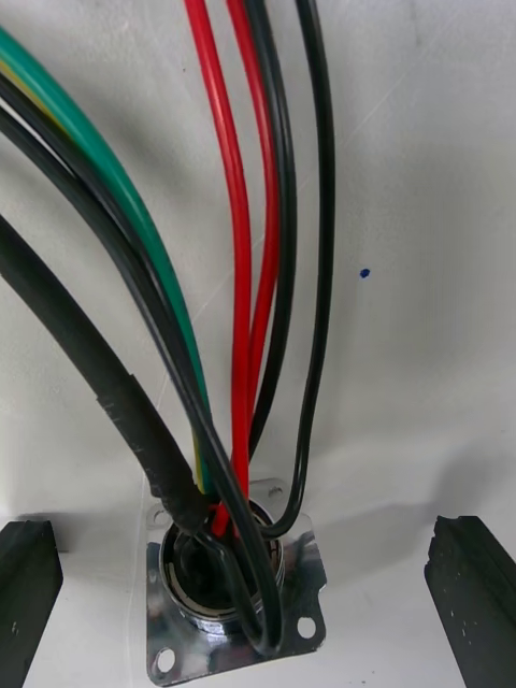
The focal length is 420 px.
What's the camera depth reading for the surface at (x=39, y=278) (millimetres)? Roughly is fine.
52
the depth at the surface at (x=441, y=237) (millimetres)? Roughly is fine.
79
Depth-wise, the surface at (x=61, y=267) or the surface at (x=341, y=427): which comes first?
surface at (x=61, y=267)
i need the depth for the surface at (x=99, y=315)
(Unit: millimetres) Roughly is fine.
81
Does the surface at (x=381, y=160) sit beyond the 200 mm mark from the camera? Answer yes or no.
No.
